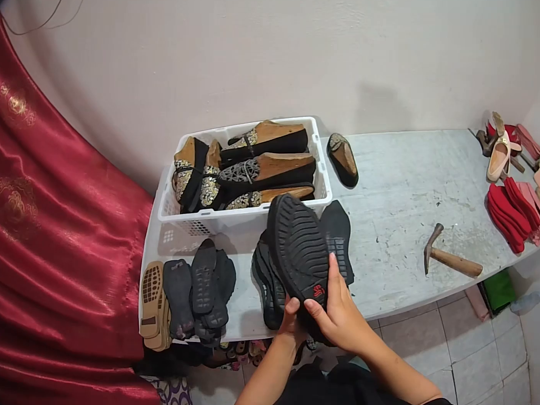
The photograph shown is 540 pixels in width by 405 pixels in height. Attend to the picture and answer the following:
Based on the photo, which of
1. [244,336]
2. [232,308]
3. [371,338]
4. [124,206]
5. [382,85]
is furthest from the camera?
[124,206]

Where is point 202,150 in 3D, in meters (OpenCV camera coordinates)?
(-0.204, -0.152, 0.675)

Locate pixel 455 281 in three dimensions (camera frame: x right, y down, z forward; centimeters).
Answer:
(52.4, 23.2, 49.8)

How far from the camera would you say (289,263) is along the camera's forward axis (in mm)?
318

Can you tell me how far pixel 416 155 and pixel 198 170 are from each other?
78.2cm

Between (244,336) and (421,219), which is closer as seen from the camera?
(244,336)

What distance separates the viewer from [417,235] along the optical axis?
2.009 feet

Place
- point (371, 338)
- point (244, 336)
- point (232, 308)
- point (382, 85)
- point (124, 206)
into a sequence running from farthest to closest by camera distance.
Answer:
point (124, 206), point (382, 85), point (232, 308), point (244, 336), point (371, 338)

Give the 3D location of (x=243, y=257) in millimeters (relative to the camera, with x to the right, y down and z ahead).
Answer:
(-80, 157, 667)

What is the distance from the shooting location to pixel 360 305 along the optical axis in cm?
52.9

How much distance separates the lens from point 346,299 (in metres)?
0.307

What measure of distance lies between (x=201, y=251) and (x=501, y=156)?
1.209m

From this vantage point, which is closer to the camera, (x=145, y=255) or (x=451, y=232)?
(x=451, y=232)

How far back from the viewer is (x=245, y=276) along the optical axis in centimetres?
63.1

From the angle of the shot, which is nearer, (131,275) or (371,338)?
(371,338)

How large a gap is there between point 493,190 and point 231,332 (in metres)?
0.994

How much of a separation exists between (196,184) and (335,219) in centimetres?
40.2

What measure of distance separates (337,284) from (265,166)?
35.1 centimetres

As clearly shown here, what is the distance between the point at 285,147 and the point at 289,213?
1.173 feet

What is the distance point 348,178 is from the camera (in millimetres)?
735

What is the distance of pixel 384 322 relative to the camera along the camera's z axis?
3.550 ft

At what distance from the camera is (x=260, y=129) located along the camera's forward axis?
2.057 ft

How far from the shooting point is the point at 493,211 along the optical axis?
1.819ft
